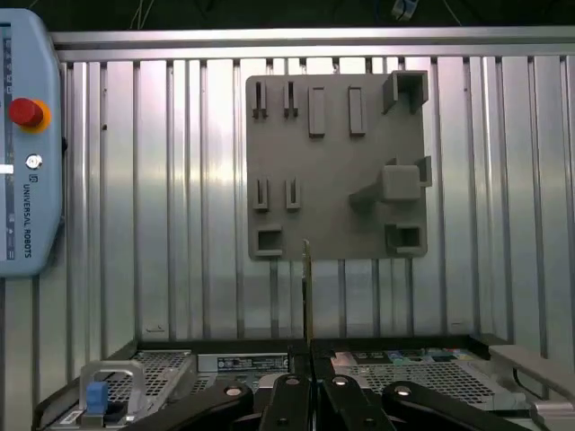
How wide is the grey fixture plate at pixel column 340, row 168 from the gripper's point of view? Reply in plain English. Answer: Maybe 20.2 cm.
